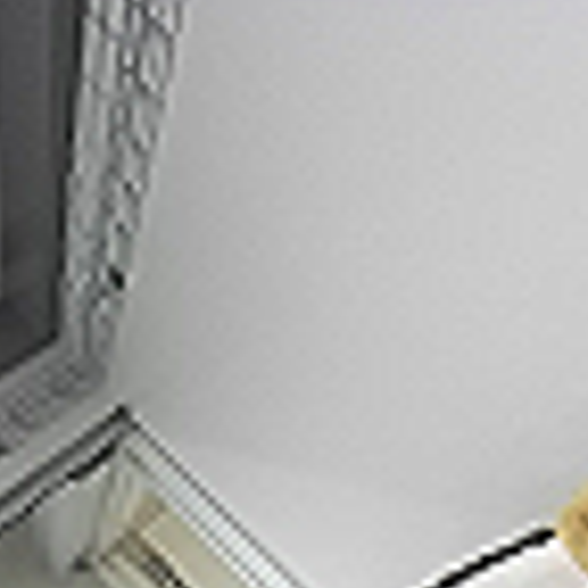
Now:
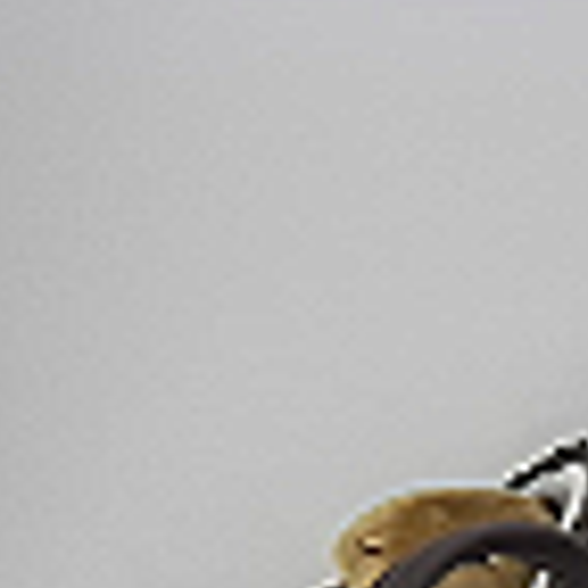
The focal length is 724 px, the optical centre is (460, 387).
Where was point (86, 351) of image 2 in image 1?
[524, 180]
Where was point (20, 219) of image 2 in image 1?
[489, 73]
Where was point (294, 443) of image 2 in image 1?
out of view
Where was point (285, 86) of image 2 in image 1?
out of view
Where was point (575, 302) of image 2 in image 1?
out of view
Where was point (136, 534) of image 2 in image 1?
[535, 337]
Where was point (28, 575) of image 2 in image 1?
[426, 386]
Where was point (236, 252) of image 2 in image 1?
out of view
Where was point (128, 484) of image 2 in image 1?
[537, 293]
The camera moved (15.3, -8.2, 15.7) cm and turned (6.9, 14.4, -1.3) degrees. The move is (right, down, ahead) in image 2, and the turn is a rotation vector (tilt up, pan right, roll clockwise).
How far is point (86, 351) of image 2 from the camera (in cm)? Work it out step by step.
In image 1: (524, 180)
Lens distortion: small
Without the rotation = (524, 180) rotated by (-6.9, -14.4, 1.3) degrees = (345, 270)
Parallax in x = 345 - 86 = 259 px
Pixels from centre = 345 - 460 = -115 px
Depth = (focal length × move right - pixels from centre × move ahead) / parallax = (724 × 15.3 - (-115) × 15.7) / 259 = (11077.2 - (-1805.5)) / 259 = 12882.7 / 259 = 49.7 cm
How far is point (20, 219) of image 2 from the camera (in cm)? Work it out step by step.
In image 1: (489, 73)
Lens distortion: small
Without the rotation = (489, 73) rotated by (-6.9, -14.4, 1.3) degrees = (313, 166)
Parallax in x = 313 - 20 = 293 px
Pixels from centre = 313 - 460 = -147 px
Depth = (focal length × move right - pixels from centre × move ahead) / parallax = (724 × 15.3 - (-147) × 15.7) / 293 = (11077.2 - (-2307.9)) / 293 = 13385.1 / 293 = 45.7 cm
